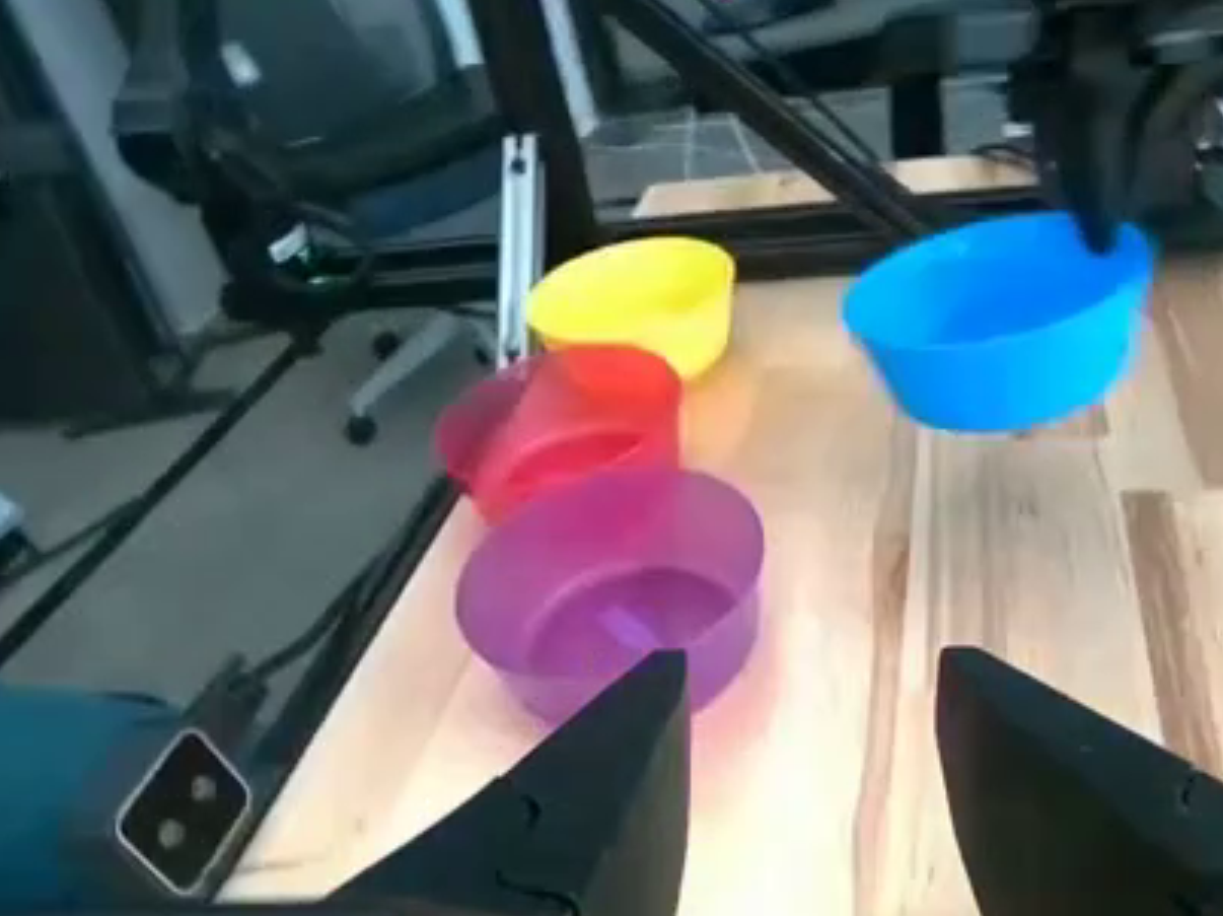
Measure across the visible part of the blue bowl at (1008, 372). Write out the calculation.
Physical size ~ 10.0 cm
Edge pixels: (870, 359), (1144, 290)
Size in pixels = sqrt((1144 - 870)**2 + (359 - 290)**2) = 283 px
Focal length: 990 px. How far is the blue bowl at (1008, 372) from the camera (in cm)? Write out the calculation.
Depth = focal length * physical size / size in pixels = 990 * 10.0 / 283 = 35.0 cm
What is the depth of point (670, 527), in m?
0.433
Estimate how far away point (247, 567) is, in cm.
205.8
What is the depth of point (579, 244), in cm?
66.4
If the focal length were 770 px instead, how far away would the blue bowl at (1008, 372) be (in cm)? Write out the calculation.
Depth = focal length * physical size / size in pixels = 770 * 10.0 / 283 = 27.2 cm
